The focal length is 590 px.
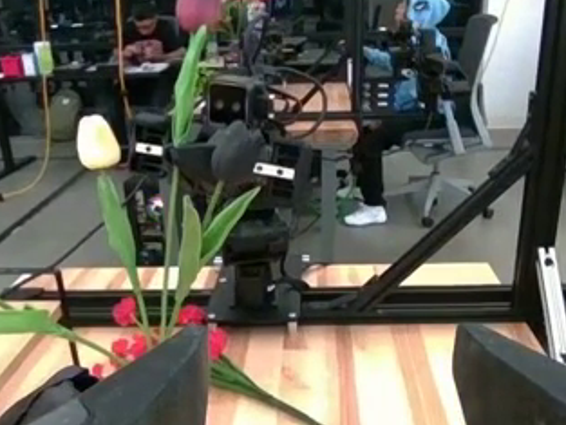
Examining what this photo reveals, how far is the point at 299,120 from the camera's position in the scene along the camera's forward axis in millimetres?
2087

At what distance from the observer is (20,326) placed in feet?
1.368

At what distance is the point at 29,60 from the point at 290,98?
2652 millimetres

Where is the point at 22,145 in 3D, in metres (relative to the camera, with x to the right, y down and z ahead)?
(-2.131, -0.542, 4.823)

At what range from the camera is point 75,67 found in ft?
13.611

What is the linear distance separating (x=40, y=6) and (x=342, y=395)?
4.687 metres

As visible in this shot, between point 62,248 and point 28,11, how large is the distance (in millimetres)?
2421

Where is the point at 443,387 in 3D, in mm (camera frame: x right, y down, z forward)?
(180, 197, 643)

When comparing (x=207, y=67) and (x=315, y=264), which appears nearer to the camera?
(x=207, y=67)

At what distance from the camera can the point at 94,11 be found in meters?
4.621

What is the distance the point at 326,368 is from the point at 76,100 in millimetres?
4397

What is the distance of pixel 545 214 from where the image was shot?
0.714 meters

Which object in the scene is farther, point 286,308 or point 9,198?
point 9,198

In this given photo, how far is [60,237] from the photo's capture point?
3339 millimetres

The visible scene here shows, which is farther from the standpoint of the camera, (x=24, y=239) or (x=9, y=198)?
(x=9, y=198)

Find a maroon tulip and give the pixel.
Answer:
(199,0)

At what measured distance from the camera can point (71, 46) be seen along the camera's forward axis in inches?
179.05

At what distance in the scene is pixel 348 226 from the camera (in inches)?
123.12
